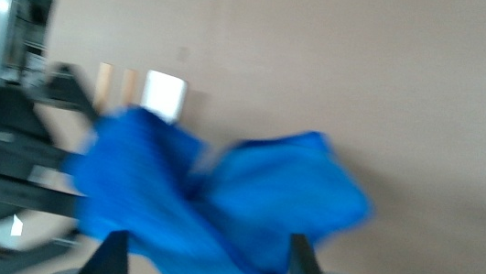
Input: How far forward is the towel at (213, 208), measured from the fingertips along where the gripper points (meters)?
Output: 0.036 m
